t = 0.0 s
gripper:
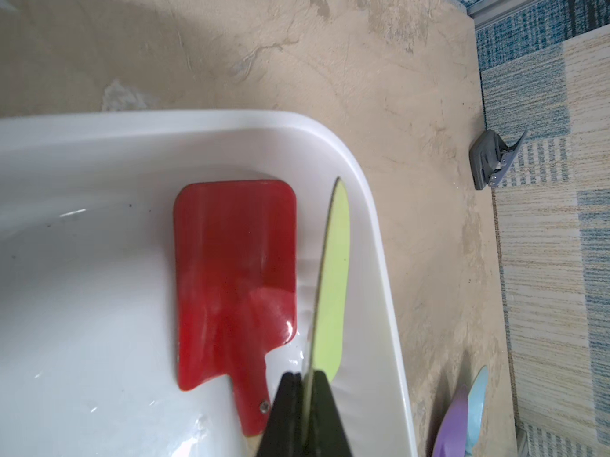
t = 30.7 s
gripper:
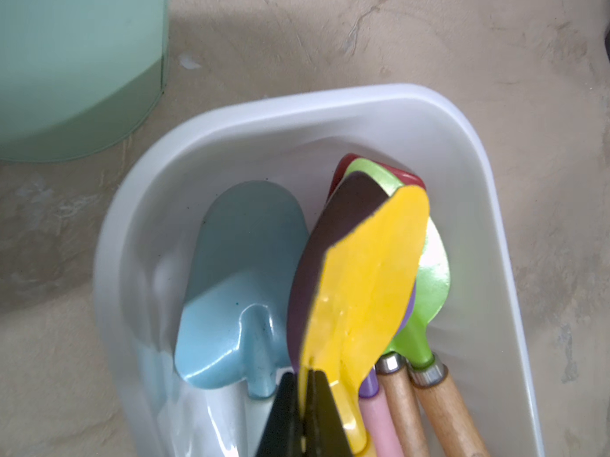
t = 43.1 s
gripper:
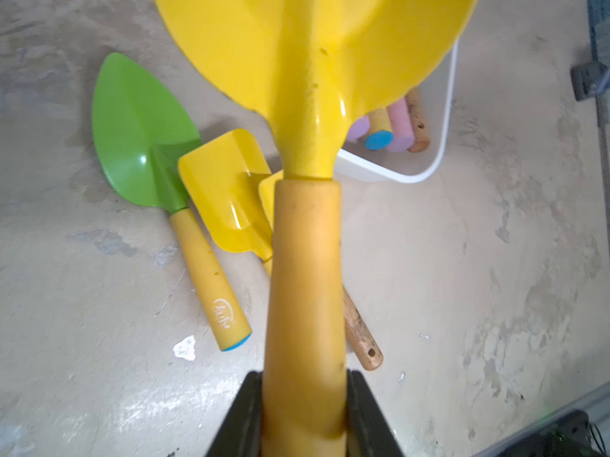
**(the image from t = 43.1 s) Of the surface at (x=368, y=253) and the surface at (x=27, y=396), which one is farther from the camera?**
the surface at (x=368, y=253)

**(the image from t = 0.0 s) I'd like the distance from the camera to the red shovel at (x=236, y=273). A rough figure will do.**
145 millimetres

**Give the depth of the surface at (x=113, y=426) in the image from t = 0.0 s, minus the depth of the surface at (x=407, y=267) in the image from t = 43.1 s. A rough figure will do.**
-209 millimetres

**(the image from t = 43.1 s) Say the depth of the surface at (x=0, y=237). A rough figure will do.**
180 millimetres

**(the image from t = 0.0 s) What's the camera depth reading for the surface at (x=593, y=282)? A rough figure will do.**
469 millimetres

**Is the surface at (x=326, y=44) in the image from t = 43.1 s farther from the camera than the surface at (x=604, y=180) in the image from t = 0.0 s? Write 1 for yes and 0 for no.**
0

